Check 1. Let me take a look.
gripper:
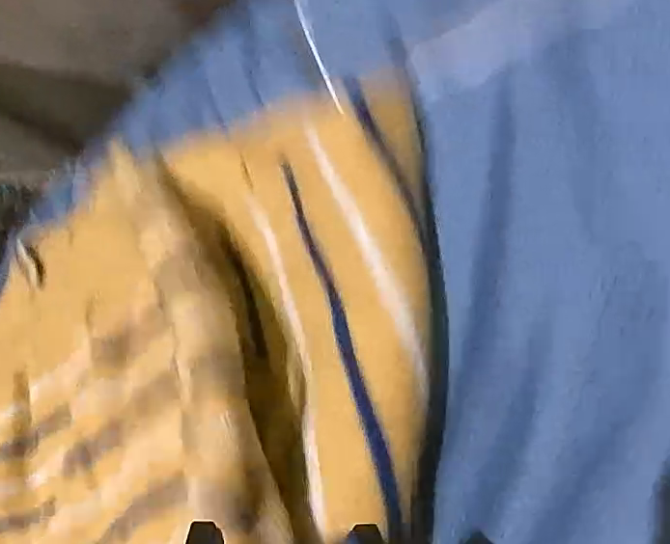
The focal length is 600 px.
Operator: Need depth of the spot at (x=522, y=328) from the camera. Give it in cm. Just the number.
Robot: 15.7
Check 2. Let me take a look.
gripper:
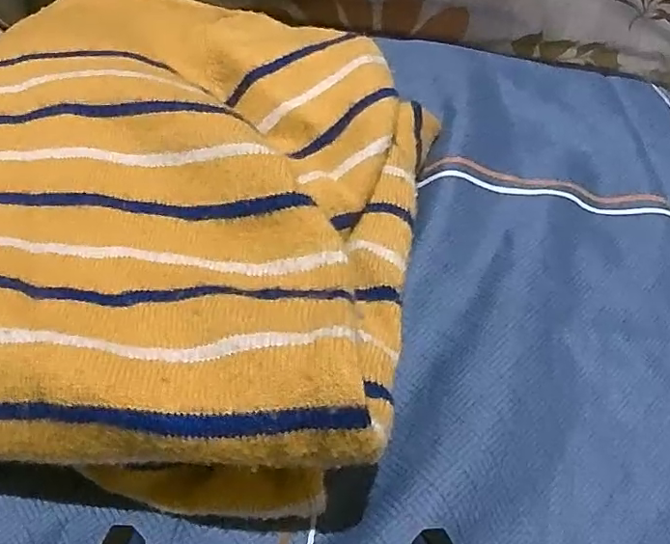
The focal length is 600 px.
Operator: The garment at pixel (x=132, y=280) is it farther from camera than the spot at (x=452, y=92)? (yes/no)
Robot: no
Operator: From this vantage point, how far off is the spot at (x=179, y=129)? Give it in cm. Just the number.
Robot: 21.9
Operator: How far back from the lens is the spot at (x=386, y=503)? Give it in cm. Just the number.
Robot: 19.1
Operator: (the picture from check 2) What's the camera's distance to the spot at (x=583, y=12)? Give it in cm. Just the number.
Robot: 36.0
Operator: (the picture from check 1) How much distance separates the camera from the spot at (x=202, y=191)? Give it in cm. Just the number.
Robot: 24.3
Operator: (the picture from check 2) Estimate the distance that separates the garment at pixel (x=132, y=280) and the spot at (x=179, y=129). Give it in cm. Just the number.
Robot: 6.9
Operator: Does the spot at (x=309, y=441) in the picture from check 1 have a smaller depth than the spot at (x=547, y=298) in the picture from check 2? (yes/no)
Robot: yes
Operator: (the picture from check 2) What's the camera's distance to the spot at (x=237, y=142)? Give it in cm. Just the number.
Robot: 21.6
